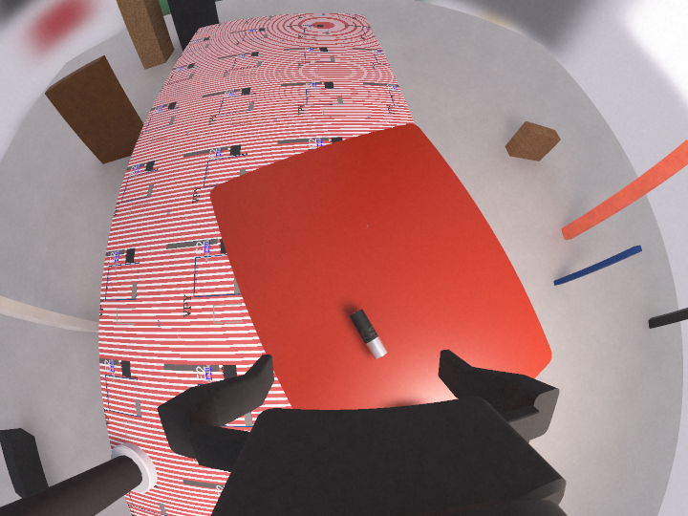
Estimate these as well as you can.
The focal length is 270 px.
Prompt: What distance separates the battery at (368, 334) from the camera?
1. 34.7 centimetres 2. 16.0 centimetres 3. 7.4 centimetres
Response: 1.

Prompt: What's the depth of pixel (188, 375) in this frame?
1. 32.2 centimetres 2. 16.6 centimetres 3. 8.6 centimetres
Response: 1.

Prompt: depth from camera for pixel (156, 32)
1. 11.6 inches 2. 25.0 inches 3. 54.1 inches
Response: 3.

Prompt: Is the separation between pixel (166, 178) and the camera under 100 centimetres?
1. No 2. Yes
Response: 2.

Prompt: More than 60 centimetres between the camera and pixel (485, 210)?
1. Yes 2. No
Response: 1.

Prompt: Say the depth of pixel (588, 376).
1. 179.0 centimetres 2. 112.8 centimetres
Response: 2.

